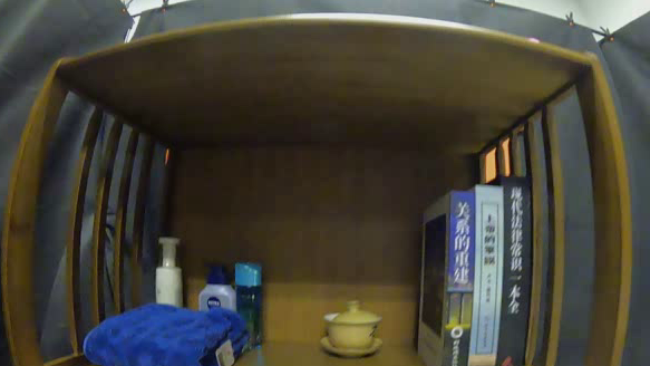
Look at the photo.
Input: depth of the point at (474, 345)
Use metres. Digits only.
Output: 0.328
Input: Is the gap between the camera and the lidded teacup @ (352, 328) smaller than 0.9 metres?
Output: yes
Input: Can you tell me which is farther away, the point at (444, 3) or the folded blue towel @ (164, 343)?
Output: point at (444, 3)
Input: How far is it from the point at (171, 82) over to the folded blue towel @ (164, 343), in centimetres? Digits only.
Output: 33.3
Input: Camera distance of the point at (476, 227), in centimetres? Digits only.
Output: 36.7
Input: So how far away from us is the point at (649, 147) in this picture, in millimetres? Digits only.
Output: 785
